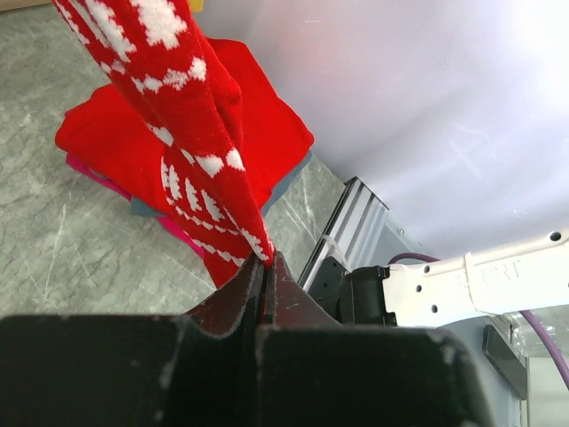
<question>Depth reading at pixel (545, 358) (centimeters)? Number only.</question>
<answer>76.4</answer>
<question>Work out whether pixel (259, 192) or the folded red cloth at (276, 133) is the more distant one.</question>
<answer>folded red cloth at (276, 133)</answer>
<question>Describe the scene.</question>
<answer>A dark gripper holds a red cloth with white patterns above a grey marbled surface. Beneath it is a small pile of cloth in red, pink and grey-blue. On the right are a pale, glossy panel, a white bracket with holes and a purple cable.</answer>
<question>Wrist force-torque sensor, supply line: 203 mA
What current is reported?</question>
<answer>The reported current is 203 mA.</answer>
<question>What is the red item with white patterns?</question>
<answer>A knitted-looking red cloth</answer>
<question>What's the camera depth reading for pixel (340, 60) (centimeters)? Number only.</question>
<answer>51.8</answer>
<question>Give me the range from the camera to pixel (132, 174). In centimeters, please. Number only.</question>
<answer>35.0</answer>
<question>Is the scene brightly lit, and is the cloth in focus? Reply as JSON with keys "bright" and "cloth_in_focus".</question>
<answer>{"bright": true, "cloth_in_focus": true}</answer>
